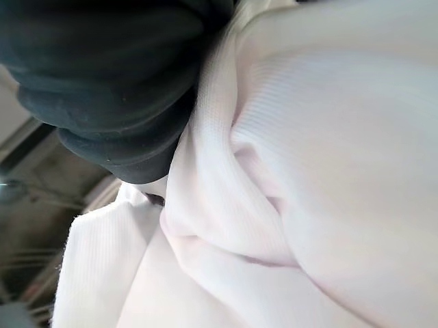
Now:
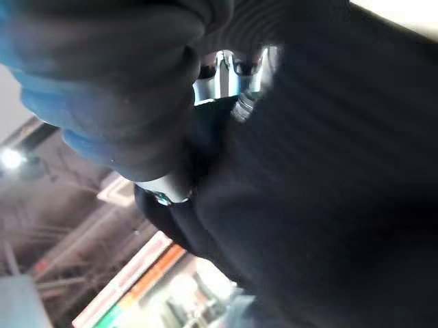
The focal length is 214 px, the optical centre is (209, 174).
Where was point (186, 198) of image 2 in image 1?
moved
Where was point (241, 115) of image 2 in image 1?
moved
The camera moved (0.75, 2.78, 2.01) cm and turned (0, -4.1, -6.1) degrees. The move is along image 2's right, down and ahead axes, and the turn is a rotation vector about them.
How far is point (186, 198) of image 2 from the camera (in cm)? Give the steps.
Same point in image 1: it moved, so can't triangulate
Depth by eye ≈ 9.8 cm
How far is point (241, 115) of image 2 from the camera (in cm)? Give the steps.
Same point in image 1: it moved, so can't triangulate
Depth by eye ≈ 7.4 cm
